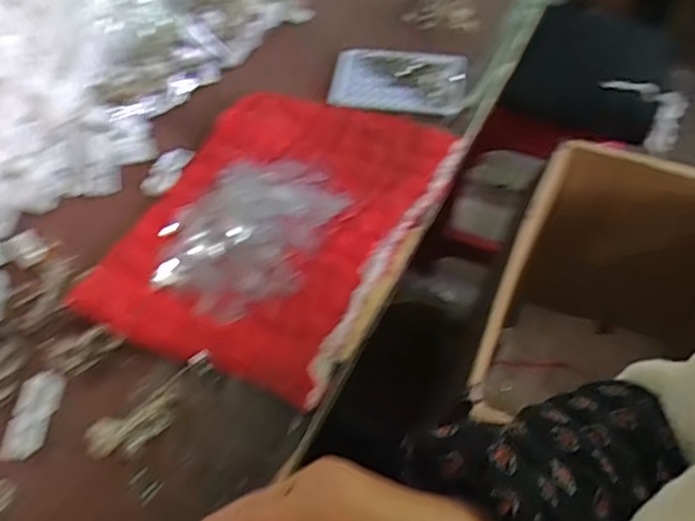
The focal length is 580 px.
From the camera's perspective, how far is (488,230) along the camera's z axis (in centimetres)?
142.9

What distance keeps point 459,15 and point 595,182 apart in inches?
18.80

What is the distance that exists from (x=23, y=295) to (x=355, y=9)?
0.594 meters

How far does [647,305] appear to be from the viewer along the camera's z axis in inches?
58.05

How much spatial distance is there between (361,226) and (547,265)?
104.7cm

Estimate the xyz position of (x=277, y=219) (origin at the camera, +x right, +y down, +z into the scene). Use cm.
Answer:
(-6.1, -3.6, 50.8)

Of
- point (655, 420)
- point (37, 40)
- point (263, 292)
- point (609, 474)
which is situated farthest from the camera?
point (37, 40)

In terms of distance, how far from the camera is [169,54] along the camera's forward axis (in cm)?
62.2

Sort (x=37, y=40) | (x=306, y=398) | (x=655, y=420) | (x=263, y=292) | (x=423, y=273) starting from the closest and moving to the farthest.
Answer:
(x=655, y=420), (x=306, y=398), (x=263, y=292), (x=37, y=40), (x=423, y=273)

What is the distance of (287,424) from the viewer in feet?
1.329

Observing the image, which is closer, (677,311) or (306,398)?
(306,398)

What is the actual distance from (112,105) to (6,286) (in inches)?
8.40

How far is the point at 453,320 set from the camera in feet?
4.205

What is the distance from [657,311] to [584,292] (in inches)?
7.31

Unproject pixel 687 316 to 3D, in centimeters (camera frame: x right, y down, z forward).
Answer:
(85.8, 14.2, 146.9)

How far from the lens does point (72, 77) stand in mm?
580

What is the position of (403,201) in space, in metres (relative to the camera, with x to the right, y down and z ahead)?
(0.051, -0.053, 0.523)

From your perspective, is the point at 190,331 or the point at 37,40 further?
the point at 37,40

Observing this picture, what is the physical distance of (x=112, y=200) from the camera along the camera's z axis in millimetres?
542

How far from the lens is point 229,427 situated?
406 mm

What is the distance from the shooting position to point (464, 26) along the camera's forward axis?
69.2 centimetres

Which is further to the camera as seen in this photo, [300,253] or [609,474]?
[300,253]

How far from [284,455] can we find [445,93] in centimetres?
41.0
